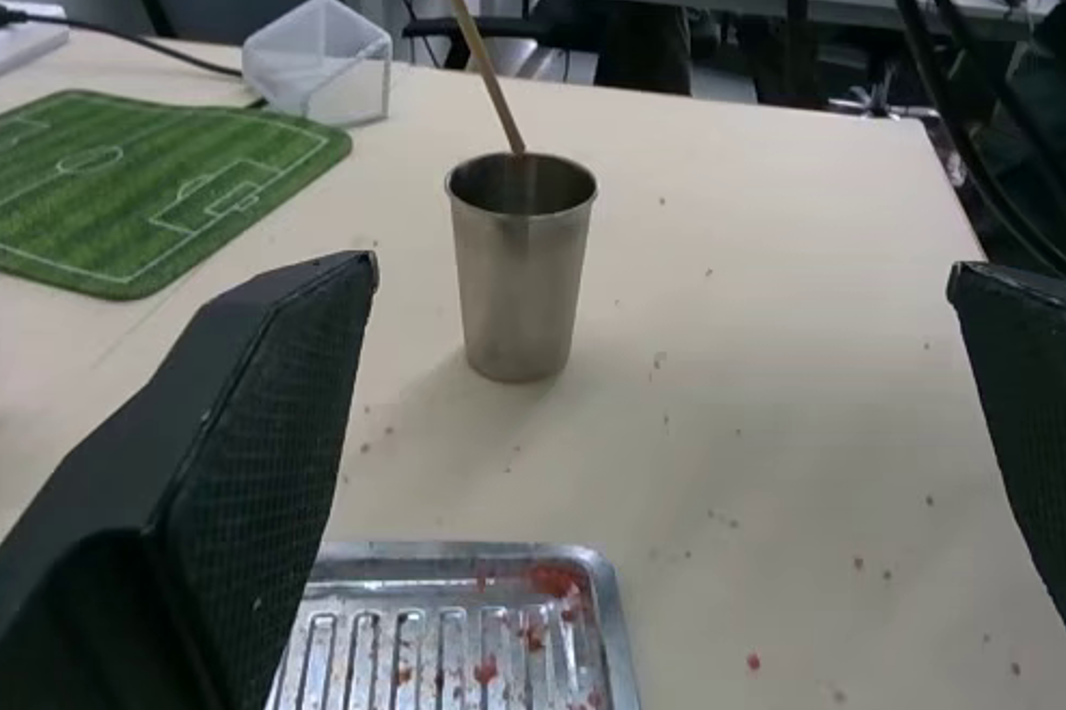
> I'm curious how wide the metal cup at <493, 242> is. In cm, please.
4.9
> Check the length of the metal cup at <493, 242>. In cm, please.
9.5
